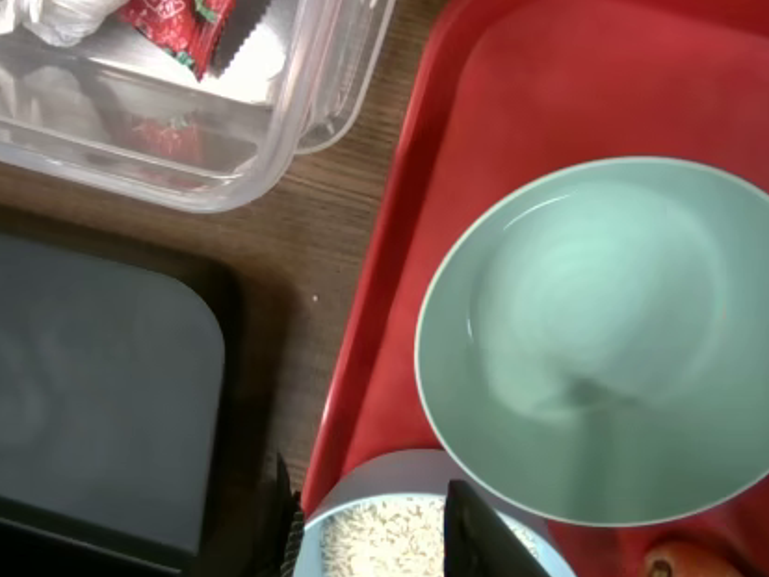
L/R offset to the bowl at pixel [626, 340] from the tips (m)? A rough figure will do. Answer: Around 0.10 metres right.
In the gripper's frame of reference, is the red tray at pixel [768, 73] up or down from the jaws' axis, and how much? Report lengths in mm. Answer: Move 53 millimetres up.
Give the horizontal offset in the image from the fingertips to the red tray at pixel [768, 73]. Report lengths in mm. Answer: 126 millimetres right, more or less.
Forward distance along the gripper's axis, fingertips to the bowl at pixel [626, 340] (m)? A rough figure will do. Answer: 0.12 metres from the fingertips.
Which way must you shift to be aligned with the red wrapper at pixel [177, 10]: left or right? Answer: Hmm, left.
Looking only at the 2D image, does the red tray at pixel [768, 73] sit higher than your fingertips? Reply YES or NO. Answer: YES.
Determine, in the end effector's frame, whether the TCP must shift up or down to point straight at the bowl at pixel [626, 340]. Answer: The gripper should go down.
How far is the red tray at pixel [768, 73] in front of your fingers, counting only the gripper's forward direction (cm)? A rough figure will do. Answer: 13 centimetres more.
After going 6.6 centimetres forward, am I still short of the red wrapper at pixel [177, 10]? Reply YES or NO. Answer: YES
